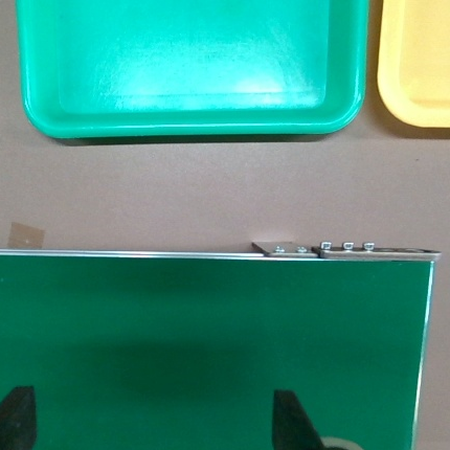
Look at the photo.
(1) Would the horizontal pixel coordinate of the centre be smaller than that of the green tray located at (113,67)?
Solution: No
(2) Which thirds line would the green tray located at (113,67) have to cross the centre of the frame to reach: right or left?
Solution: Right
